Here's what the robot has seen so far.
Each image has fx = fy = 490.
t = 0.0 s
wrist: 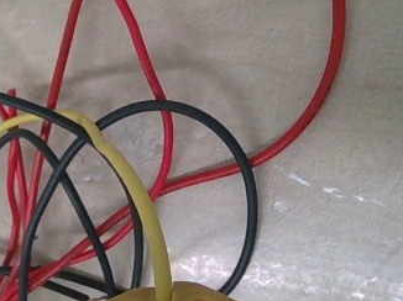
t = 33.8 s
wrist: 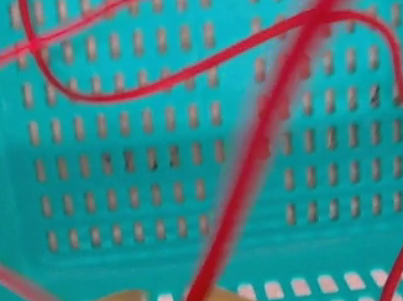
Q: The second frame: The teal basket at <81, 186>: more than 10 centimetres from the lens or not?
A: Yes
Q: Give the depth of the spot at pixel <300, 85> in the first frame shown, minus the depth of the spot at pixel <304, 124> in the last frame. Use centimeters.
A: -5.7
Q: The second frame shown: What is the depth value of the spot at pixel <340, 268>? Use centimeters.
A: 20.0
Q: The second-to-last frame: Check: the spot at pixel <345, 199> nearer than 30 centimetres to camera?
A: Yes
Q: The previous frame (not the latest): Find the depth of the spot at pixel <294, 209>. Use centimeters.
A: 14.9
